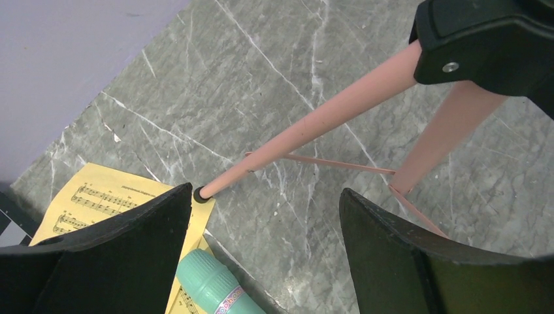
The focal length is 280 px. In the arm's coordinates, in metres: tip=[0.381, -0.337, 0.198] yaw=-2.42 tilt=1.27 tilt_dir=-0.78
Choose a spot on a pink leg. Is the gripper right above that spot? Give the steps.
Pink leg: pixel (470, 104)
Spot straight below the gripper: (304, 233)
Error right in the picture ≈ 0.099 m
Error up in the picture ≈ 0.033 m
Picture right, in the arm's axes = (cos(yaw), sin(yaw)) = (cos(-2.42), sin(-2.42)) = (-0.751, -0.661)
Picture up, in the arm's axes = (-sin(yaw), cos(yaw)) = (0.661, -0.751)
Move = error right × picture right + error up × picture up = 0.099 × (-0.751, -0.661) + 0.033 × (0.661, -0.751) = (-0.053, -0.090) m
Target = tip + move = (0.381, -0.337) + (-0.053, -0.090) = (0.328, -0.427) m
Distance to move = √((-0.053)² + (-0.090)²) = 0.104 m
Lined up (within 0.02 m)? 0.104 ≥ 0.02, so no
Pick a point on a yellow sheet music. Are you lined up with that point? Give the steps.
Yellow sheet music: pixel (102, 191)
Spot straight below the gripper: (304, 233)
Error right in the picture ≈ -0.262 m
Error up in the picture ≈ 0.055 m
Picture right, in the arm's axes = (cos(yaw), sin(yaw)) = (cos(-2.42), sin(-2.42)) = (-0.751, -0.661)
Picture up, in the arm's axes = (-sin(yaw), cos(yaw)) = (0.661, -0.751)
Move = error right × picture right + error up × picture up = -0.262 × (-0.751, -0.661) + 0.055 × (0.661, -0.751) = (0.233, 0.132) m
Target = tip + move = (0.381, -0.337) + (0.233, 0.132) = (0.614, -0.205) m
Distance to move = √(0.233² + 0.132²) = 0.268 m
Lined up (within 0.02 m)? 0.268 ≥ 0.02, so no
